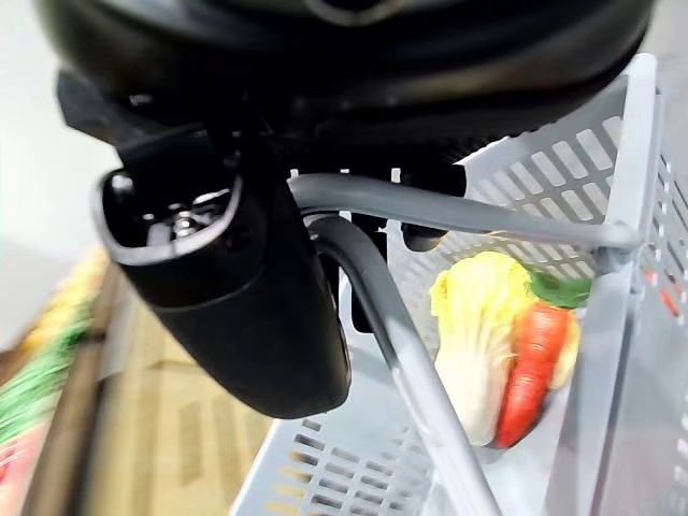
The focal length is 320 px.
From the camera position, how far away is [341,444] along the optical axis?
290 millimetres

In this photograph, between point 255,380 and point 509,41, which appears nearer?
point 509,41

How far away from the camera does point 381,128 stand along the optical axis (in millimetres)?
56

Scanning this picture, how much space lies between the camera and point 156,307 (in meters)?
0.055

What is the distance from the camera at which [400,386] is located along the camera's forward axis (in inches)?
3.92

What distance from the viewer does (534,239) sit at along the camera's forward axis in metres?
0.128

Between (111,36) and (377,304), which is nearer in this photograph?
(111,36)

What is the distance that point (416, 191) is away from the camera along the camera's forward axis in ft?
0.295

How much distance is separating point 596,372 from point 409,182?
0.448ft

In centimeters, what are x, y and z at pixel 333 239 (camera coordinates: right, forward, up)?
(-0.3, 8.7, 0.8)

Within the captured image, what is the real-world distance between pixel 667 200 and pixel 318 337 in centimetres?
23.3

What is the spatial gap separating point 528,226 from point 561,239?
0.022 meters

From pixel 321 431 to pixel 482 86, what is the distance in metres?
0.293

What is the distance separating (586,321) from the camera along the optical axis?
0.548 feet

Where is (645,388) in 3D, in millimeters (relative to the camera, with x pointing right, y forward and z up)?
(154, 163, -61)

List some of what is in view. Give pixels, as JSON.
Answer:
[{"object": "carrot", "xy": [527, 370]}, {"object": "cabbage", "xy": [472, 323]}]

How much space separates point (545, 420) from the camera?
27.7cm

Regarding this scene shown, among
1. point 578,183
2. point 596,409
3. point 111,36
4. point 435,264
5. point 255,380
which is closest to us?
point 111,36
